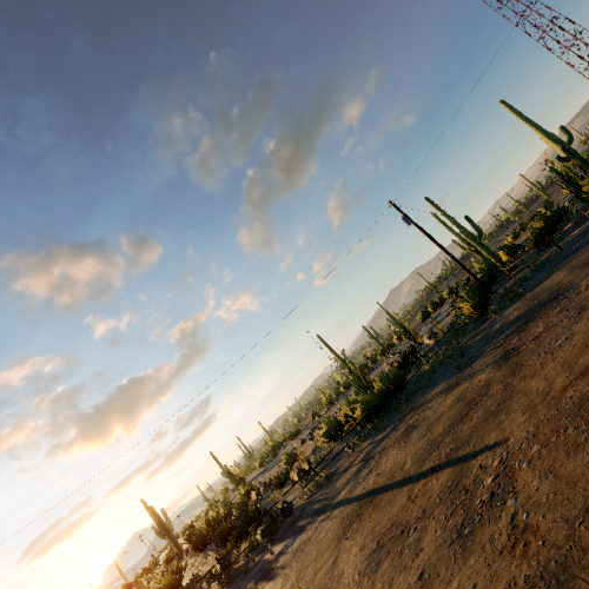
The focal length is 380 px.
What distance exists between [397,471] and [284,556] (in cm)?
525

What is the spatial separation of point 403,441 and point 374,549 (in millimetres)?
5251

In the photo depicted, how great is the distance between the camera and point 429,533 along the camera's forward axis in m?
6.40

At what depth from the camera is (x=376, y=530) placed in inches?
329

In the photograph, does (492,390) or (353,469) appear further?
(353,469)

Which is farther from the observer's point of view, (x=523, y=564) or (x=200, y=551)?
(x=200, y=551)

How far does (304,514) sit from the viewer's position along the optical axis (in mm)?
15307

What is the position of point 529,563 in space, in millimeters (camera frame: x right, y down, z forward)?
(2580, 2933, 4050)

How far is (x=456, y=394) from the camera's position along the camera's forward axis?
12055 millimetres

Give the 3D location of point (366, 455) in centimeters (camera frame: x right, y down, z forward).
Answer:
(295, 638, 1504)

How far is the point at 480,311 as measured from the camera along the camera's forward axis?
20.0 m

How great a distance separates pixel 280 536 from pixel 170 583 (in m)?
9.94

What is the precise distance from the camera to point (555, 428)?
5651 millimetres

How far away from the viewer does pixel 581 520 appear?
395cm

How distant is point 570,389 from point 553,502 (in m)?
2.56

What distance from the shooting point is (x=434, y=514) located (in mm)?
6798

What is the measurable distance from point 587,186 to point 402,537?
25679mm

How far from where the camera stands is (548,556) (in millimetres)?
3930

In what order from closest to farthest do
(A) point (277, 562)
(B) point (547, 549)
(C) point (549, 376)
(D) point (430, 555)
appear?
(B) point (547, 549), (D) point (430, 555), (C) point (549, 376), (A) point (277, 562)

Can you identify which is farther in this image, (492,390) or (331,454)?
(331,454)

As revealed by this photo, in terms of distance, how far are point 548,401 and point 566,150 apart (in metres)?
24.9

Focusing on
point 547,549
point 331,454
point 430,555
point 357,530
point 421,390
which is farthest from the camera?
point 331,454

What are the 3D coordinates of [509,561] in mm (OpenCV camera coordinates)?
(2528, 3112, 4349)
